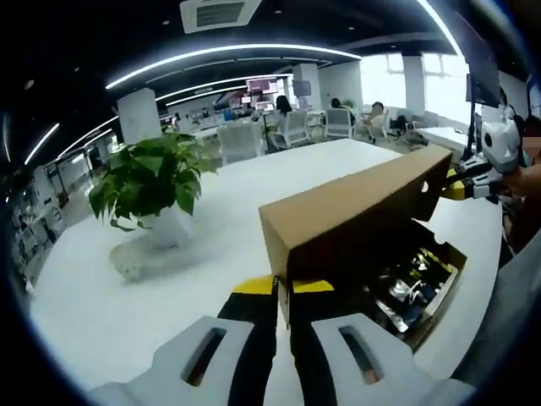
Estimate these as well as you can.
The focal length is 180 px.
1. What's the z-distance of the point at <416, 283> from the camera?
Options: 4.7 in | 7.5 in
7.5 in
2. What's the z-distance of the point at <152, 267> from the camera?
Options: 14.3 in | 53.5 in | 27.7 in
14.3 in
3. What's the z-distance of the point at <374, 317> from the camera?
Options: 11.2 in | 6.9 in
6.9 in
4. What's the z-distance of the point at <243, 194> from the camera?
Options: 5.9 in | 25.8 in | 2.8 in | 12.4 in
25.8 in
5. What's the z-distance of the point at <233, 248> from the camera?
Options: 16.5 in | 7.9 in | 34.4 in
16.5 in
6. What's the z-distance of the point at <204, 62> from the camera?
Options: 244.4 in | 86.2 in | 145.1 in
145.1 in
